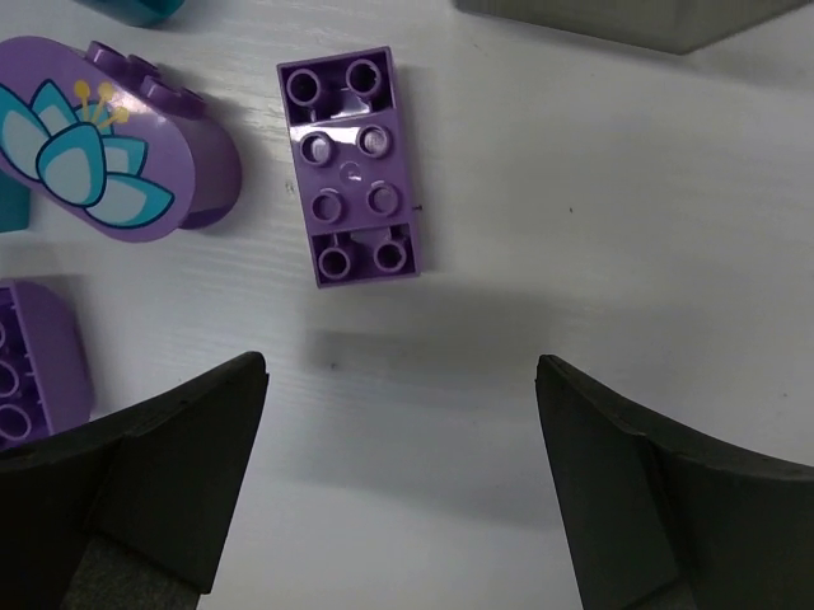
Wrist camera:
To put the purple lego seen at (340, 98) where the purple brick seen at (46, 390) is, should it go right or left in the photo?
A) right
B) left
B)
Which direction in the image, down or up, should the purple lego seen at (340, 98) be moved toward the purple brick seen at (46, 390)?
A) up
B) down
B)
